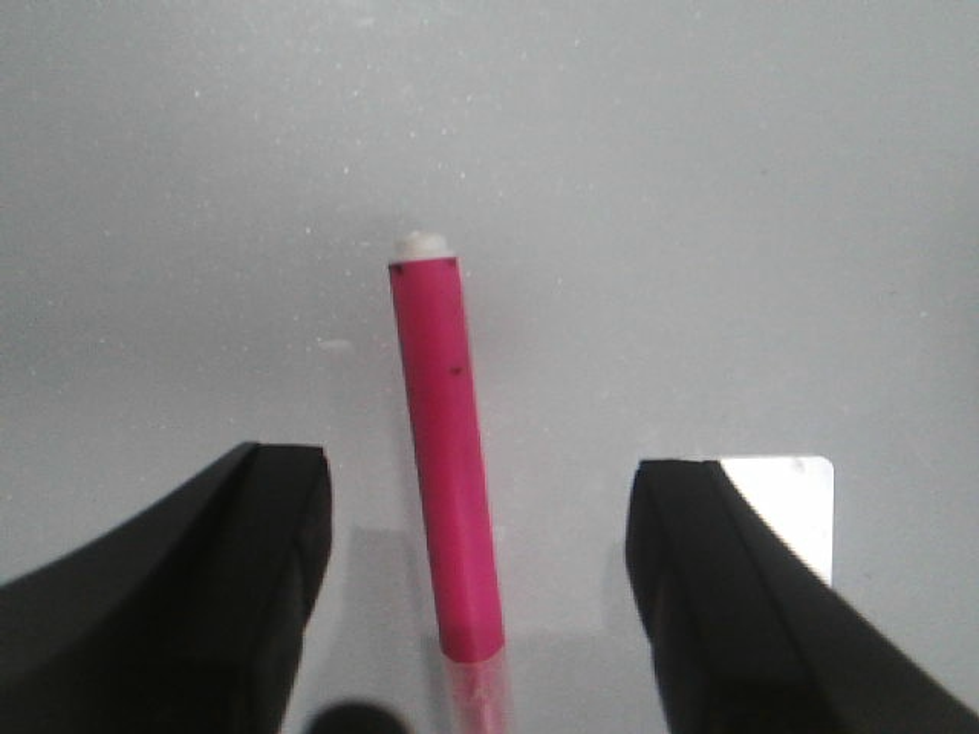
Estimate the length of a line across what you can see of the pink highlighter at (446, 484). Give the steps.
Actual size: about 1.4 cm
Edges: (421, 488), (483, 479)
Size in pixels = sqrt((483 - 421)^2 + (488 - 479)^2) = 63 px
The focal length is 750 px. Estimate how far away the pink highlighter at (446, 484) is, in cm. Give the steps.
Distance = focal length * actual size / size in pixels = 750 * 1.4 / 63 = 16.7 cm
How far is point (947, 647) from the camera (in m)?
0.19
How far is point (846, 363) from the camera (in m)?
0.18
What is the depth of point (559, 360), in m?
0.18
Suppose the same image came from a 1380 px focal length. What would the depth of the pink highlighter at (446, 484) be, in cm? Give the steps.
Distance = focal length * actual size / size in pixels = 1380 * 1.4 / 63 = 30.7 cm
